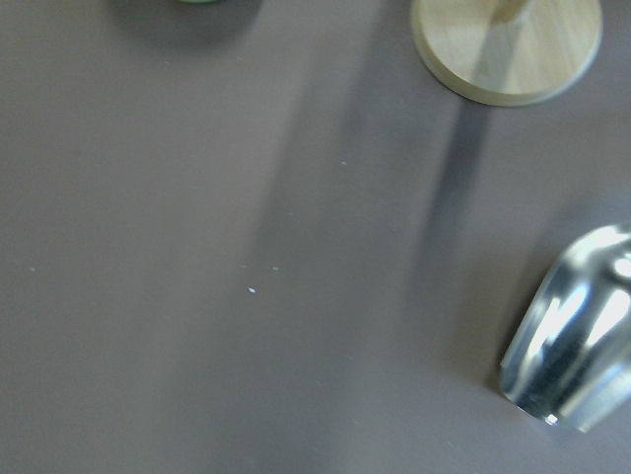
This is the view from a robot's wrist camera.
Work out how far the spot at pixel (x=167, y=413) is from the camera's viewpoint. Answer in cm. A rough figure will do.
about 32 cm
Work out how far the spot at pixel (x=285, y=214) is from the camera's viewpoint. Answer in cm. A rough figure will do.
about 35 cm
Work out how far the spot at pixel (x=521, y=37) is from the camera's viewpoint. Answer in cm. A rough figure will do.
about 36 cm
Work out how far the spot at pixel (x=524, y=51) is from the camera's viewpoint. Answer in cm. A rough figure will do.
about 36 cm
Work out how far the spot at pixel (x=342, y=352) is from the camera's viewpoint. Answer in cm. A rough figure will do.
about 33 cm
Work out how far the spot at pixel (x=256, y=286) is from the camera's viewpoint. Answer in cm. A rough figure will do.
about 34 cm
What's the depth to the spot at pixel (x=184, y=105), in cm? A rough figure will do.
about 37 cm
